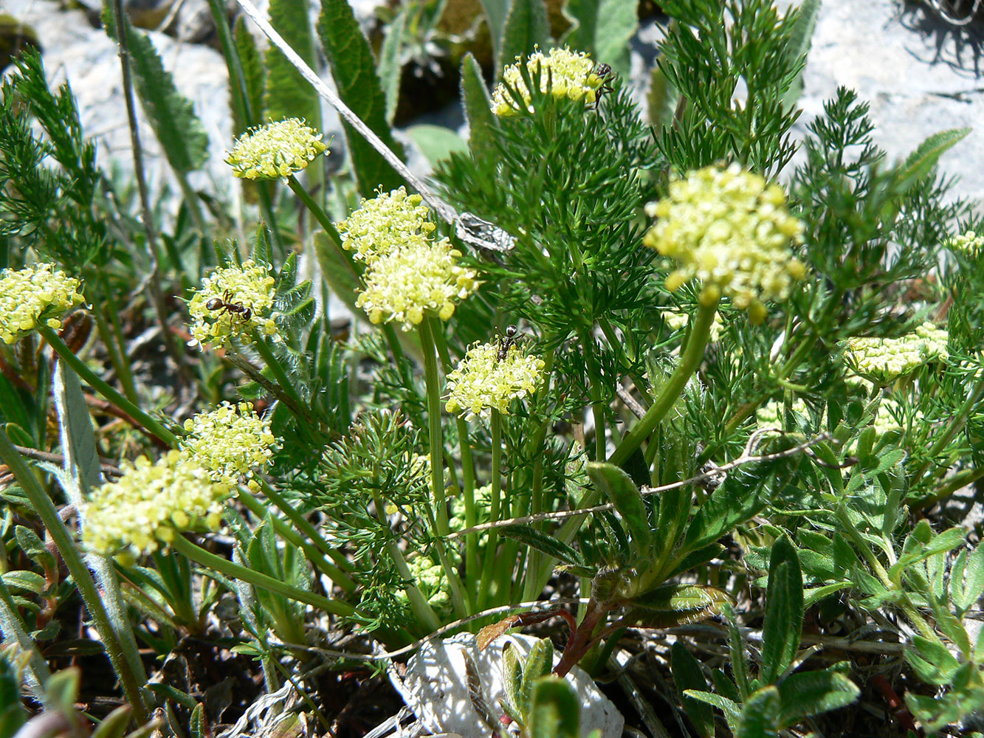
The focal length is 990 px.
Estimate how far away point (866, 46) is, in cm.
24.8
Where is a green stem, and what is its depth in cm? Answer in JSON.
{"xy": [466, 483], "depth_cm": 14.8}
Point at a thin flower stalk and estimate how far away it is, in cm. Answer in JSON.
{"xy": [493, 511], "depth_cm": 14.0}
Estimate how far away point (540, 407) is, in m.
0.14
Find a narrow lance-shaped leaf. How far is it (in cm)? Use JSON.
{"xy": [163, 102], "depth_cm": 23.3}
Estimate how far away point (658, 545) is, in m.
0.13
